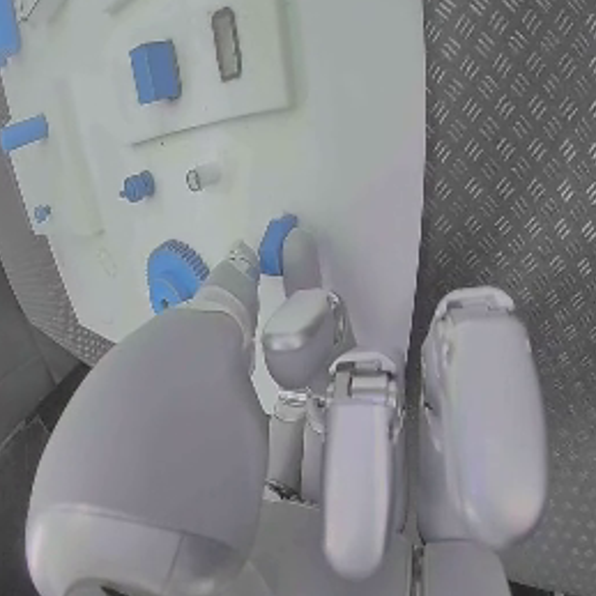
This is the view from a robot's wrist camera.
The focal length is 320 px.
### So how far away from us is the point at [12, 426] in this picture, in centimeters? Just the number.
83.1

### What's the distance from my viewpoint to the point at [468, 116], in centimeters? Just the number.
10.1

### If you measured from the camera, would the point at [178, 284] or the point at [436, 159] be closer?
point at [436, 159]

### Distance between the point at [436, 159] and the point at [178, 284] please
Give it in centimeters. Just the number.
15.1

